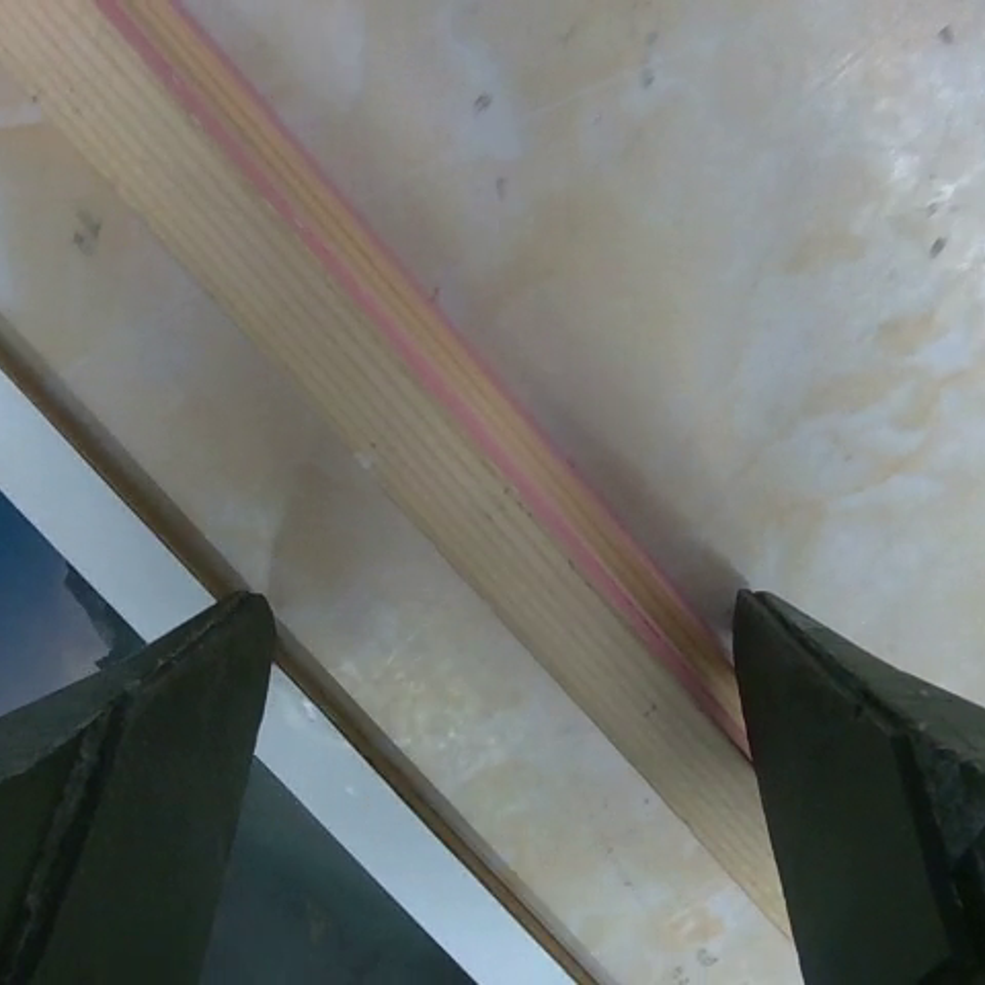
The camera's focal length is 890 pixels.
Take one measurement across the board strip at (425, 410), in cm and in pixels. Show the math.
Physical size: about 2.5 cm
Opposite edges: (365, 465), (480, 362)
Size in pixels = sqrt((480 - 365)^2 + (465 - 362)^2) = 154 px
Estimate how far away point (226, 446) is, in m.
0.149
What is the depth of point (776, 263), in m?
0.133
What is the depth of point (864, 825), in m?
0.095
